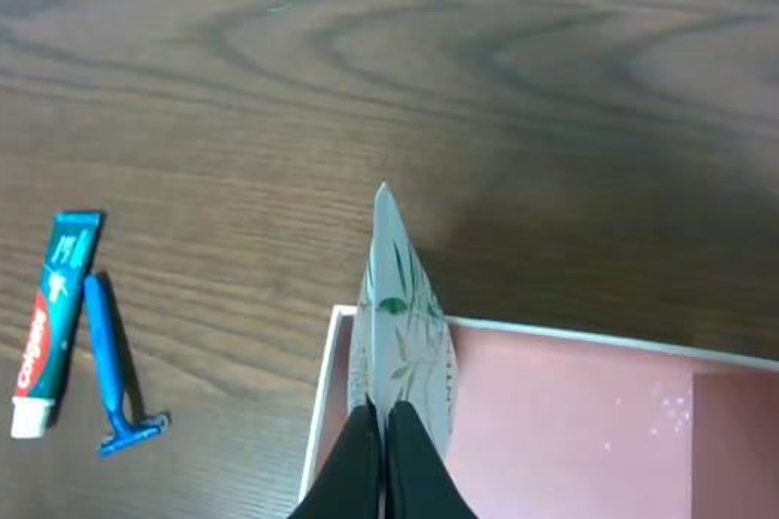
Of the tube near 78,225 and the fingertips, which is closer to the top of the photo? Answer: the tube near 78,225
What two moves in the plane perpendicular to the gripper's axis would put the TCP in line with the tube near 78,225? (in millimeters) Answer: left: 208; down: 39
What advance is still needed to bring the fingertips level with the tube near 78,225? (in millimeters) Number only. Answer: 234
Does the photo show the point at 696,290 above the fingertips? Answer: yes
